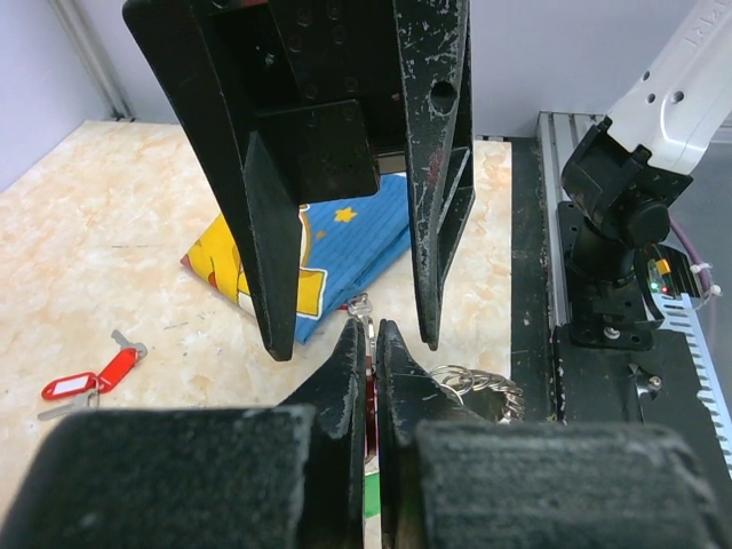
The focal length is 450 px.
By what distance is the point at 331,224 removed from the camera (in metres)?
0.51

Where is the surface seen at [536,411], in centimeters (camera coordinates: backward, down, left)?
(-38.3, 11.7, -14.2)

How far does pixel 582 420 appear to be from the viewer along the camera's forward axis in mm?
359

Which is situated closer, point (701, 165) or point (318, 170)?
point (318, 170)

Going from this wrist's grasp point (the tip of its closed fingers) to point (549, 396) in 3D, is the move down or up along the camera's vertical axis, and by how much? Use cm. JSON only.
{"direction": "down", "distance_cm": 8.7}

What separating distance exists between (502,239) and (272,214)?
0.39 meters

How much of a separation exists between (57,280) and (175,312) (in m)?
0.16

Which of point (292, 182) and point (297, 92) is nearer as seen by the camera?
point (297, 92)

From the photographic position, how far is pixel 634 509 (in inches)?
1.17

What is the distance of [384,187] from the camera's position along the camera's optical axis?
52.4 cm

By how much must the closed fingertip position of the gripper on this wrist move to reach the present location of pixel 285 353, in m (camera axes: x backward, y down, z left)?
(-0.014, 0.010, 0.032)

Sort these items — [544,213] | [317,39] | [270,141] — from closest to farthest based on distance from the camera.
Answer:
1. [317,39]
2. [270,141]
3. [544,213]

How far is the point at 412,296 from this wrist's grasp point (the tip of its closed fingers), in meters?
0.31

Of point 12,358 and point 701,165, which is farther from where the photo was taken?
point 701,165

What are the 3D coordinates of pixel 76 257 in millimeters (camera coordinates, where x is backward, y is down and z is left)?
(-529, -21, 354)

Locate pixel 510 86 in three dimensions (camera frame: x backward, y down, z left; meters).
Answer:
(-0.648, -0.275, -0.203)

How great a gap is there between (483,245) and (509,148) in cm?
19.6

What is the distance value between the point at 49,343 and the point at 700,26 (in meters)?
0.61

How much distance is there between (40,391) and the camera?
16.22 inches

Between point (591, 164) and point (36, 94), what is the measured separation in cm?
77.1

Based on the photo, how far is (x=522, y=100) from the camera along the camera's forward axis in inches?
25.97

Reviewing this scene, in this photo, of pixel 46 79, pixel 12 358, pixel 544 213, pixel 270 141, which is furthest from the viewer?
pixel 46 79

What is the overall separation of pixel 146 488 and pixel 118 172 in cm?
72.7

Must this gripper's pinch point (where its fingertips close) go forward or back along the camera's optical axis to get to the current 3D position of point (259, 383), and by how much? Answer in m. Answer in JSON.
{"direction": "forward", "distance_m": 0.254}

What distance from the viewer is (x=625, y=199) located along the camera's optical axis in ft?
1.14

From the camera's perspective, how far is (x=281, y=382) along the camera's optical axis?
403 millimetres

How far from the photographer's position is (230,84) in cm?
13.7
